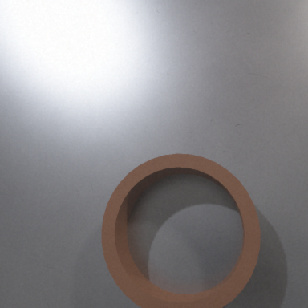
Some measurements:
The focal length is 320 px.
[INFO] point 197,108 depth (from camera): 227 mm
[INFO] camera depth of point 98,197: 229 mm
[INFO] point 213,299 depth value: 175 mm
